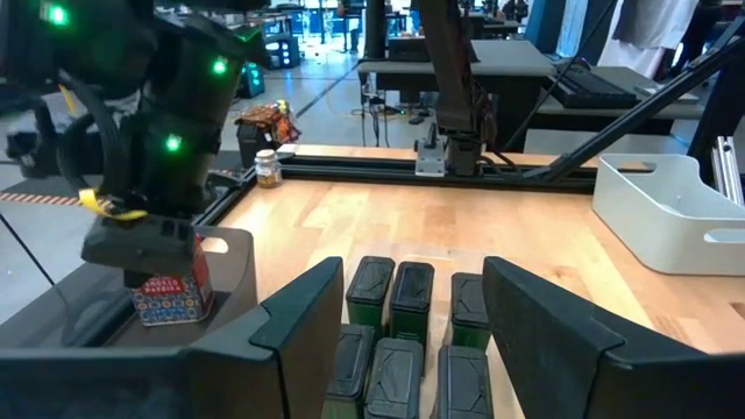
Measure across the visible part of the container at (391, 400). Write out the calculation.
True size ≈ 2.9 cm
Edges: (372, 377), (419, 382)
Size in the image = √((419 − 372)² + (382 − 377)²) = 47 px
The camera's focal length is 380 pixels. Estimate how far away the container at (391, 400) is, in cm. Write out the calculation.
Distance from the camera = focal length × true size ÷ size in the image = 380 × 2.9 ÷ 47 = 23.4 cm
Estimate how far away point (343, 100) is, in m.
3.996
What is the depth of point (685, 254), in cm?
42.1
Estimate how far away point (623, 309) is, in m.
0.395
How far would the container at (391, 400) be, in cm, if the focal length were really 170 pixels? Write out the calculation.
Distance from the camera = focal length × true size ÷ size in the image = 170 × 2.9 ÷ 47 = 10.5 cm
